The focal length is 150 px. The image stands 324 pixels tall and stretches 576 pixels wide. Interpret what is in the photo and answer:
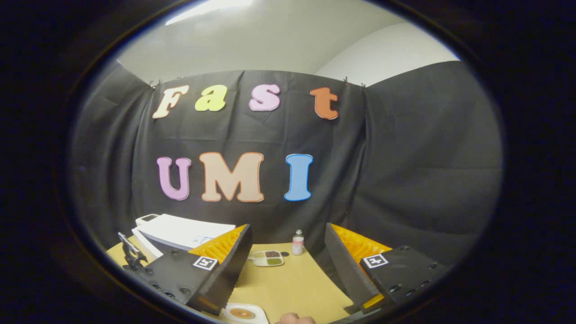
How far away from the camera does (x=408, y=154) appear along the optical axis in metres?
0.552

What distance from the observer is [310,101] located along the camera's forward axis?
2.744 ft

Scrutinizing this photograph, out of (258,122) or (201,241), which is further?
(258,122)

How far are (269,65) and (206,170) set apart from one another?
1946mm

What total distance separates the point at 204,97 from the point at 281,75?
53.7 centimetres

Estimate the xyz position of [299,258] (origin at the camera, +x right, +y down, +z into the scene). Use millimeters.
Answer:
(54, 574, 634)

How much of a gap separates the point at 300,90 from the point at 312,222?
0.962 metres

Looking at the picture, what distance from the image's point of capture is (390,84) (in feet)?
2.031

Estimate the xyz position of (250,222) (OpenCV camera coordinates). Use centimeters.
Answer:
(-22.4, 37.2, 75.2)

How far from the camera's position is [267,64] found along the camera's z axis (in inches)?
63.34

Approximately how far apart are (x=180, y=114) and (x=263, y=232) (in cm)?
98.3

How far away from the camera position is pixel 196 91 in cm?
67.6

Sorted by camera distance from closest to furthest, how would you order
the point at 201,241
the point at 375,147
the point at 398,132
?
the point at 201,241 < the point at 398,132 < the point at 375,147

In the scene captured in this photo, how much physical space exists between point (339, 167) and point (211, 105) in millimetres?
891

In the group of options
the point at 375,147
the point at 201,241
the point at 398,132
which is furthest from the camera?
the point at 375,147

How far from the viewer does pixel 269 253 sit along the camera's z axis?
64.7 cm

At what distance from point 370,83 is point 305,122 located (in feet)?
2.394

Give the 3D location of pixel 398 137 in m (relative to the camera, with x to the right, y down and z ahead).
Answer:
(0.603, -0.174, 0.616)

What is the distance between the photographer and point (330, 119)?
33.88 inches

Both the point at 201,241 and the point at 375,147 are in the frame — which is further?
the point at 375,147

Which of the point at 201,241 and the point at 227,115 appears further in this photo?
the point at 227,115

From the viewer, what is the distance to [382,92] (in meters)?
0.703

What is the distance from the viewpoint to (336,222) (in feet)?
2.903
